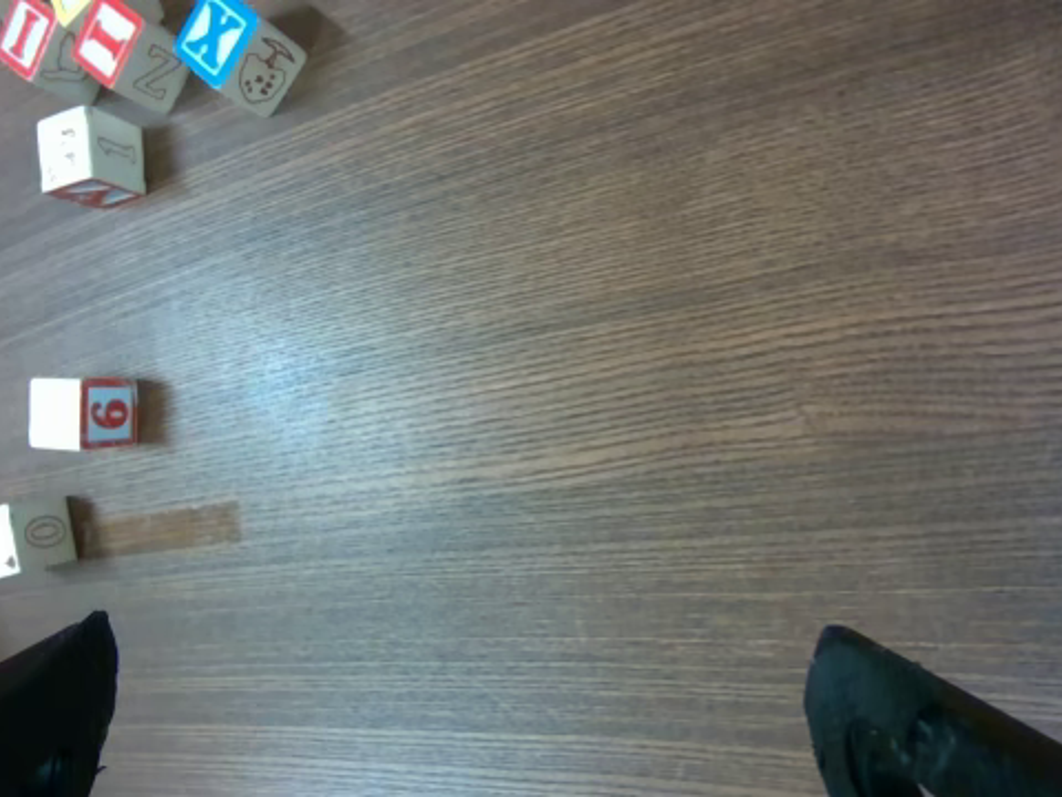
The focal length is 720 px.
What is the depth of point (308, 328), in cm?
27.9
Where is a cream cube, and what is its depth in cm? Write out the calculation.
Location: (18, 532)
Edge pixels: (12, 502), (28, 571)
Apparent span = √((28 − 12)² + (571 − 502)²) = 71 px
Real span ≈ 3.0 cm
Distance from the camera = focal length × real span / apparent span = 720 × 3.0 / 71 = 30.4 cm
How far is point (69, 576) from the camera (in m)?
0.33
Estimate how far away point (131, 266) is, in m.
0.32
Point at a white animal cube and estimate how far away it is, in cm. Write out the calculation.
Location: (87, 140)
Edge pixels: (86, 106), (95, 205)
Apparent span = √((95 − 86)² + (205 − 106)²) = 99 px
Real span ≈ 4.1 cm
Distance from the camera = focal length × real span / apparent span = 720 × 4.1 / 99 = 29.8 cm
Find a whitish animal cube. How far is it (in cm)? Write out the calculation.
Location: (82, 408)
Edge pixels: (82, 379), (82, 448)
Apparent span = 448 − 379 = 69 px
Real span ≈ 2.8 cm
Distance from the camera = focal length × real span / apparent span = 720 × 2.8 / 69 = 29.2 cm
